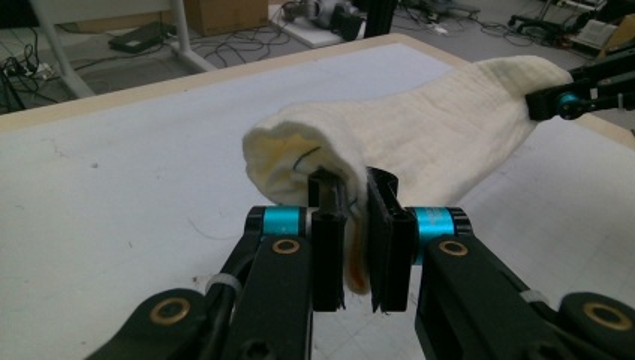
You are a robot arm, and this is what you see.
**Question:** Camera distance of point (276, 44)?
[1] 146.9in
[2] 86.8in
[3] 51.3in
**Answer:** [2] 86.8in

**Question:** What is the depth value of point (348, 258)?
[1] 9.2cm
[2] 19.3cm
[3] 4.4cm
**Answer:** [1] 9.2cm

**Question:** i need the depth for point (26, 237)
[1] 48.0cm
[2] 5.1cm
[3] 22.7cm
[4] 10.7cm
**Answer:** [3] 22.7cm

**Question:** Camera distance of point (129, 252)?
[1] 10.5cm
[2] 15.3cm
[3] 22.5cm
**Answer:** [3] 22.5cm

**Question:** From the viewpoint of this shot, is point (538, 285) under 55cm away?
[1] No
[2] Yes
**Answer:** [2] Yes

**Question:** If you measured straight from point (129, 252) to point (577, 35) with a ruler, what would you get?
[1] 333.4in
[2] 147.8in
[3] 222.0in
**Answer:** [2] 147.8in

